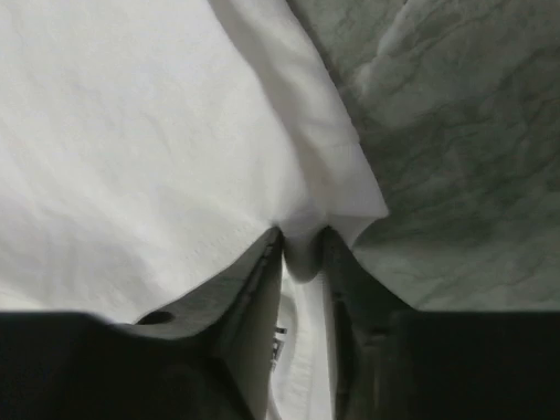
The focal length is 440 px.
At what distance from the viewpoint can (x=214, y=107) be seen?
13.4cm

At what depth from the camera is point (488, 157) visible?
0.125 meters

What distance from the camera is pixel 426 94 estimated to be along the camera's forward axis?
12.1 centimetres

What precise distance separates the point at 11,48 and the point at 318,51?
0.329ft

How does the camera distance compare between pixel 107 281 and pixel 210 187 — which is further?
pixel 107 281

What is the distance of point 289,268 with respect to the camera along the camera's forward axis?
153mm

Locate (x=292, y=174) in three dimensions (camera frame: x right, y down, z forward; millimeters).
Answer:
(4, -11, 138)

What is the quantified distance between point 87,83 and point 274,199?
7.1cm

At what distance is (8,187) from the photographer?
16.9 cm

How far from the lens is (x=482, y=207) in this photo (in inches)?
5.24

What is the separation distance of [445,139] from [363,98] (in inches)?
1.08

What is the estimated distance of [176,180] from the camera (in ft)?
0.495

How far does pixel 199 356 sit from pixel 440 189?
10.5 centimetres

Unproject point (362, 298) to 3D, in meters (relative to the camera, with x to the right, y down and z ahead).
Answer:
(0.016, 0.018, 0.086)

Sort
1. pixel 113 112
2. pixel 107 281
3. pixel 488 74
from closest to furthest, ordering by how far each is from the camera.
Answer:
pixel 488 74 → pixel 113 112 → pixel 107 281

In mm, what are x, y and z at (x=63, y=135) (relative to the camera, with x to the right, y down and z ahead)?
(-74, -26, 153)

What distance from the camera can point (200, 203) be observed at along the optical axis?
153 mm

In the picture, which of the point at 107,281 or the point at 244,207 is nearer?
the point at 244,207

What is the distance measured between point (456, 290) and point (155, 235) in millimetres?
111

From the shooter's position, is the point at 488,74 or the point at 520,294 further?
the point at 520,294

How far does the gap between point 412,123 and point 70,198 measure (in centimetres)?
12.4

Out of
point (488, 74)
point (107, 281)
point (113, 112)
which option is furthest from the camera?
point (107, 281)

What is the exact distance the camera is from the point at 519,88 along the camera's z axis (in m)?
0.114
